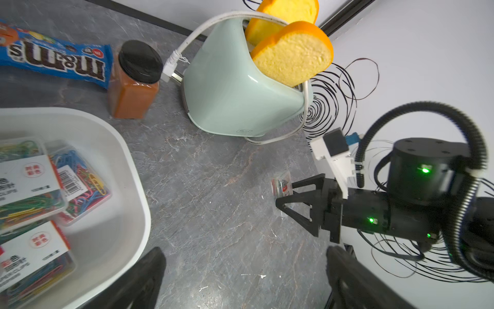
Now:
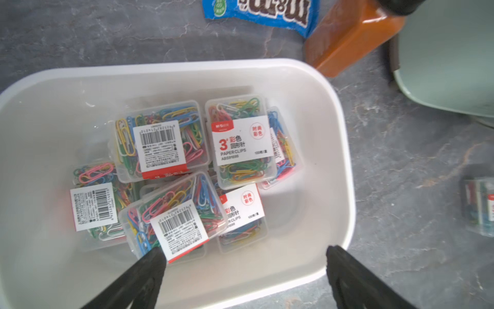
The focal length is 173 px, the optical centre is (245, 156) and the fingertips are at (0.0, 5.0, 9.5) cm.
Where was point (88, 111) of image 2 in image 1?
out of view
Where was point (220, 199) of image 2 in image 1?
out of view
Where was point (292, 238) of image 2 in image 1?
[110, 259]
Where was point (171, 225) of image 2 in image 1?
out of view
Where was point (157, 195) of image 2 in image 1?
out of view
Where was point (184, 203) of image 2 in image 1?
out of view
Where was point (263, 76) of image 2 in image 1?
[33, 122]
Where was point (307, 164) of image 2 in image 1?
[121, 190]
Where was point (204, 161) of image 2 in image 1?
out of view
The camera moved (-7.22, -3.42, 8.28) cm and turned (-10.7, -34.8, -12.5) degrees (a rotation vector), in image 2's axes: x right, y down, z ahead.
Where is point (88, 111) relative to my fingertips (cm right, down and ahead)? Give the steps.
Same point in image 1: out of view, so can't triangulate
Estimated depth ≈ 13.6 cm
Right of the camera = (x − centre x) × depth / focal length = (88 − 245) × 13.6 / 173 = -12.3 cm
Down from the camera = (y − centre y) × depth / focal length = (111 − 156) × 13.6 / 173 = -3.5 cm
Offset = (right, down, depth) − fingertips = (-12.3, -3.5, 13.6) − (0.0, 5.0, 9.5) = (-12.3, -8.5, 4.1) cm
Between the fingers? no
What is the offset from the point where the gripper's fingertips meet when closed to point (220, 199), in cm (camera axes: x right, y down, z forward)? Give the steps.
Same point in image 1: out of view, so can't triangulate
Estimated depth ≈ 16.0 cm
Right of the camera ≈ -2.3 cm
Down from the camera ≈ 3.8 cm
Offset = (right, down, depth) − fingertips = (-2.3, 3.8, 16.0) − (0.0, 5.0, 9.5) = (-2.3, -1.2, 6.5) cm
Between the fingers? no
